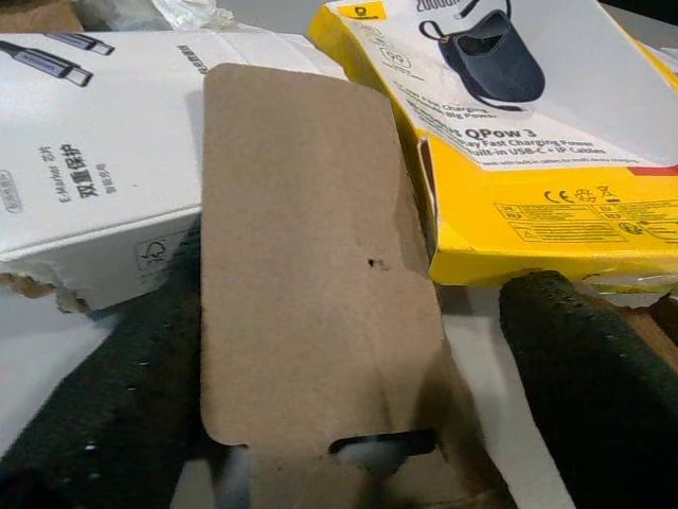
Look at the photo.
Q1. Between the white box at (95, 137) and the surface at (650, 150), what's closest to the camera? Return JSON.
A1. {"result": "white box at (95, 137)"}

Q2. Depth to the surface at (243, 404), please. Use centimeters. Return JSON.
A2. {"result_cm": 8}

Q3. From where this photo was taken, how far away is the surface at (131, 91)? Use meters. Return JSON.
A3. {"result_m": 0.11}

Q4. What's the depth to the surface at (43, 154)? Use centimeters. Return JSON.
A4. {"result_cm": 9}

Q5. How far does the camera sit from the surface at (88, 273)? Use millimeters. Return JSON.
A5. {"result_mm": 86}

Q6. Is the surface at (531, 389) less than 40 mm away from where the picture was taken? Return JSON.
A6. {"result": false}

